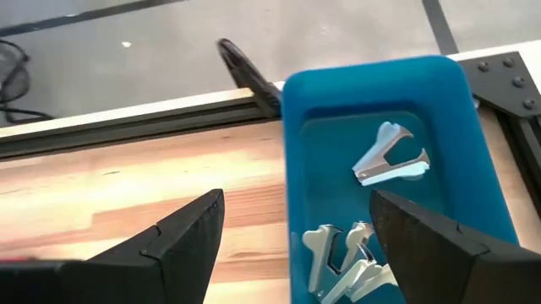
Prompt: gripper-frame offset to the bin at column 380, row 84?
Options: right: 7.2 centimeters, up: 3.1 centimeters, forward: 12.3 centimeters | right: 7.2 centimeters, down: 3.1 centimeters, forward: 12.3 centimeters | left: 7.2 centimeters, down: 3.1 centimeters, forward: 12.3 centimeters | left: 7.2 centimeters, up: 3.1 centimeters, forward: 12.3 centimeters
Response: right: 7.2 centimeters, up: 3.1 centimeters, forward: 12.3 centimeters

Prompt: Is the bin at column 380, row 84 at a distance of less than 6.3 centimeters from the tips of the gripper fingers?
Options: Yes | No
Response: No

